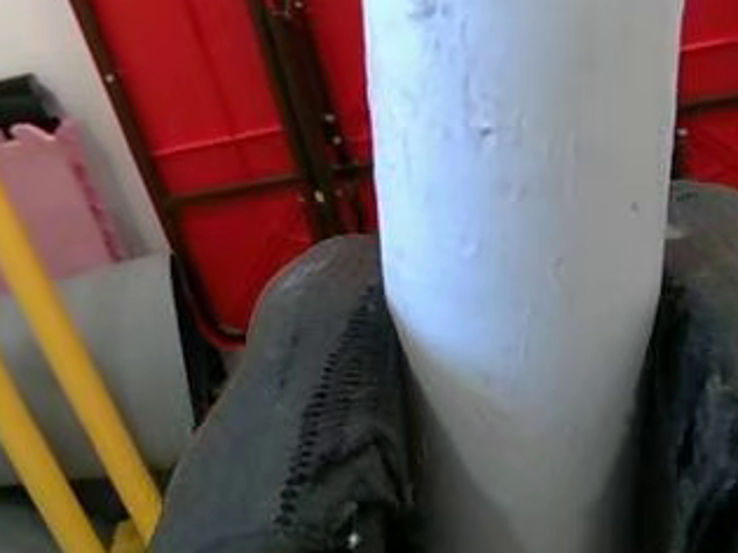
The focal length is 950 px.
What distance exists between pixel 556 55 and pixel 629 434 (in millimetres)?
32

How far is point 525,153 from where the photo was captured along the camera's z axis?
0.202ft

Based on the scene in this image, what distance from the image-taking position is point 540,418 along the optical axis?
71 mm

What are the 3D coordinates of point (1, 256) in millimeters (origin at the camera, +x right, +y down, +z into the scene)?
(-377, -21, 990)

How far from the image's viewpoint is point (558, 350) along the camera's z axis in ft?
0.223

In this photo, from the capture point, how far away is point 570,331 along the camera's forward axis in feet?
0.221

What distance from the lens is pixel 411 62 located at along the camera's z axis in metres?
0.062

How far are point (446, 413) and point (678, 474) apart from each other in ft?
0.057

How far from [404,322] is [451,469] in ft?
0.041

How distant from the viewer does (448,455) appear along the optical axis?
0.244 ft

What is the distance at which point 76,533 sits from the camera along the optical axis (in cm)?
112.5

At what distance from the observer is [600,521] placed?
3.06 inches

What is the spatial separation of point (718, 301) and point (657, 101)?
1.8 centimetres

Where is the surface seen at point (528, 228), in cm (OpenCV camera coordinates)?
(1.1, -0.3, 6.4)

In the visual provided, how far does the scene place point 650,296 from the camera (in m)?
0.070

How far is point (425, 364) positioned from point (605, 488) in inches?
0.72

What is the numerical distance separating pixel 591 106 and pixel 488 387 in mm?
22

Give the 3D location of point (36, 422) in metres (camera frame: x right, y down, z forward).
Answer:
(-0.376, 0.165, 1.099)
